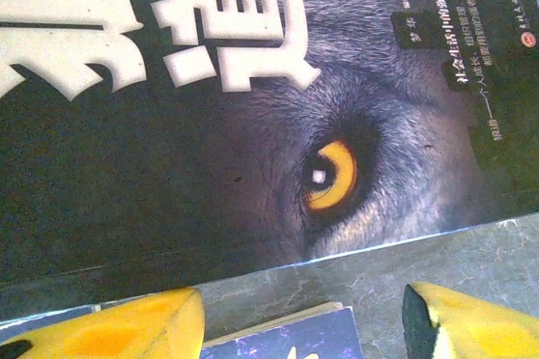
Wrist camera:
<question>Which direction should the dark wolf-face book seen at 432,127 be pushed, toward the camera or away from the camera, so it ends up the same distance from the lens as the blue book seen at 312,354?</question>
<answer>Away from the camera.</answer>
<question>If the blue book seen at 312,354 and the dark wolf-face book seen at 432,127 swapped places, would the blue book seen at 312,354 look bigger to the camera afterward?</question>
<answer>Yes.</answer>
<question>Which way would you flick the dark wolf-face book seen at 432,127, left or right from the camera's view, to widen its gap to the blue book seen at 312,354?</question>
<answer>Right.</answer>
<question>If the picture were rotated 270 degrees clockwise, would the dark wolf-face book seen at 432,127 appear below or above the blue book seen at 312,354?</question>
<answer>Above.</answer>
